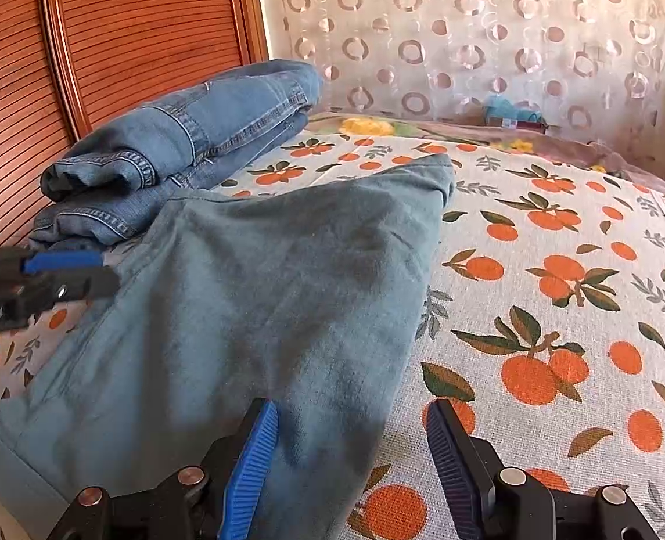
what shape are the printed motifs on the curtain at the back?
circles and rings

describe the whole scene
A teal-grey garment or cloth is spread out on a fruit-print fabric surface, with folded blue denim behind it on the left. Brown slatted panels stand at the upper left, and a pale patterned curtain hangs at the back. Black gripper parts with blue pads show at the bottom and left edges.

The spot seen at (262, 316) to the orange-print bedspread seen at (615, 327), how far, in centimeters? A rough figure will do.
18 cm

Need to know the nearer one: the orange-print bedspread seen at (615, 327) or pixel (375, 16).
the orange-print bedspread seen at (615, 327)

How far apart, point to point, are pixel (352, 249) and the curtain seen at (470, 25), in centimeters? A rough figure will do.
192 cm

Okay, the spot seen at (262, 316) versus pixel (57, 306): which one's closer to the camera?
the spot seen at (262, 316)

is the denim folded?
Yes, the denim is folded up.

